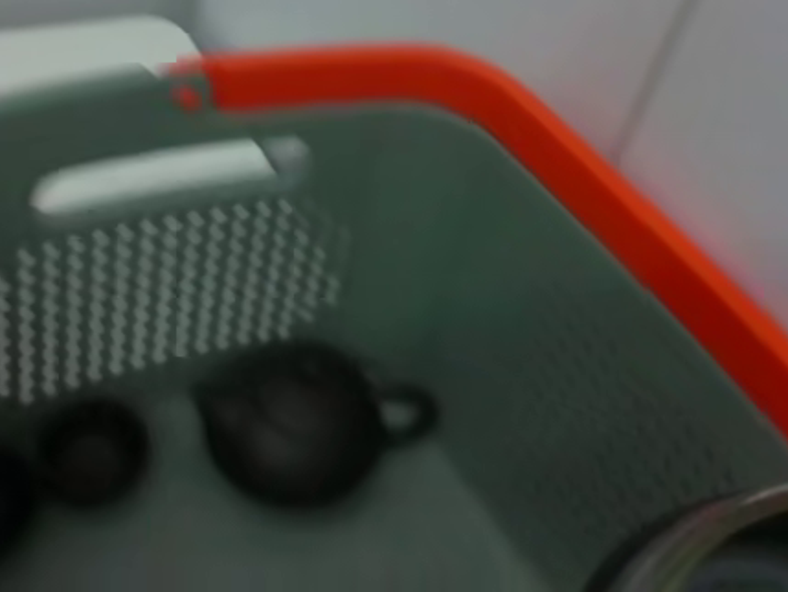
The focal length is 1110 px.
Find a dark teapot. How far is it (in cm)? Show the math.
Location: (296, 427)
Opposite edges: (227, 475), (362, 371)
Size in pixels = sqrt((362 - 227)^2 + (475 - 371)^2) = 170 px
Actual size: about 7.3 cm
Depth = focal length * actual size / size in pixels = 1110 * 7.3 / 170 = 47.7 cm
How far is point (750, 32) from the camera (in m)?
0.361
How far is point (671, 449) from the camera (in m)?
0.394
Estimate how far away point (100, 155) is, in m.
0.412
